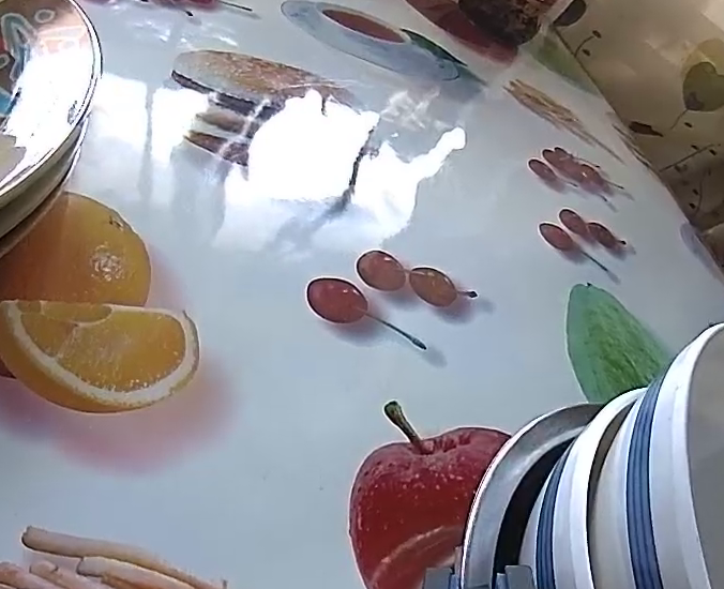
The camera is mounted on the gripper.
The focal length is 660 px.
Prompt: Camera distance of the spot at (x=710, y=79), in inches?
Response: 21.2in

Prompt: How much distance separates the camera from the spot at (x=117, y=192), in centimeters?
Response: 19.3cm

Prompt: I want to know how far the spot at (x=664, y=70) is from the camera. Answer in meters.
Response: 0.563m

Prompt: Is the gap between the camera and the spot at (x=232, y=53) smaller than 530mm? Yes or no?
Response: Yes

